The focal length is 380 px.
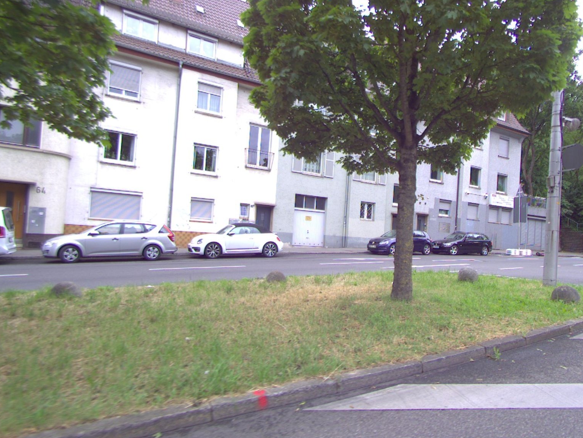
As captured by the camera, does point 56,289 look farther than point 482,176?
No

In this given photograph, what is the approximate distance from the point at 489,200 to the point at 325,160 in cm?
1559

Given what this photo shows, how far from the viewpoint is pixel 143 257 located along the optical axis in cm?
1474

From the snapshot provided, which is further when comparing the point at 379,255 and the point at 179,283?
the point at 379,255

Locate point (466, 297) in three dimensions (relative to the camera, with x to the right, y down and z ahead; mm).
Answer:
(3115, 1341, 6432)

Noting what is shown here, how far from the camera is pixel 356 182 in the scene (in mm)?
23834

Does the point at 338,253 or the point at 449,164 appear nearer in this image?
the point at 449,164

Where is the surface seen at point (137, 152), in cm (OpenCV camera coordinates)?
(-733, -307, 1886)

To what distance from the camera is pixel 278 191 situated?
72.1 ft

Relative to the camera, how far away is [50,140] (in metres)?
16.7

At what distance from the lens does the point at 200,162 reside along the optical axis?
1989 cm

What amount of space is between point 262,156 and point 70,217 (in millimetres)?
9782

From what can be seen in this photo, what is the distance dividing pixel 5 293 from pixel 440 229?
26.2m

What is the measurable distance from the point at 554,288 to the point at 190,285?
7256 mm

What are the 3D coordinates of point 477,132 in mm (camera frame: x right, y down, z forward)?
(3665, -1628, 7130)

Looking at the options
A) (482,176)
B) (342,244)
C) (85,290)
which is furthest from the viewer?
(482,176)

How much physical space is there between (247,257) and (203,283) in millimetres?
7282

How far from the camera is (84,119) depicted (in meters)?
5.86

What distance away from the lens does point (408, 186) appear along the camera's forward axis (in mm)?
6342

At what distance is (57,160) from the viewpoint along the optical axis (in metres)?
16.9

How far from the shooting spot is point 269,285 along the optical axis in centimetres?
783

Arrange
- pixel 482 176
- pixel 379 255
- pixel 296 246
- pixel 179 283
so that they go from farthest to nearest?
1. pixel 482 176
2. pixel 296 246
3. pixel 379 255
4. pixel 179 283

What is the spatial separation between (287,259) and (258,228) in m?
3.06
